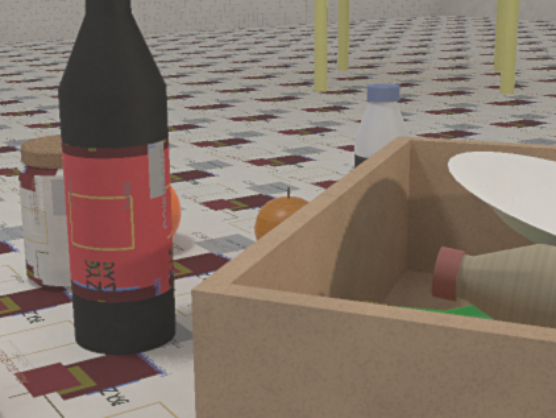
The spot at pixel [285, 293] appears at a camera distance of forty-one centimetres.
Taking depth into account, the spot at pixel [49, 67] and the spot at pixel [285, 293] are two hundred twelve centimetres apart.
From the viewpoint of this photo, the bottle @ [116, 162] is fifty-nine centimetres away.
The nearer to the camera, of the spot at pixel [440, 219] and the spot at pixel [279, 236], is the spot at pixel [279, 236].
The distance from the camera to the spot at pixel [49, 67] is two hundred forty centimetres.
